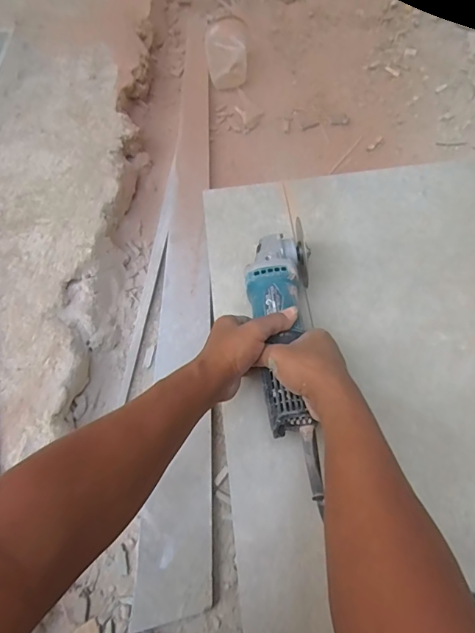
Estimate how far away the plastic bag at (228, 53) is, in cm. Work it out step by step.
Edges: (224, 17), (230, 89)
True size ≈ 14.4 cm
Size in pixels = √((230 - 224)² + (89 - 17)²) = 72 px
Focal length ≈ 420 px
Distance = focal length × true size / size in pixels = 420 × 14.4 / 72 = 84.0 cm
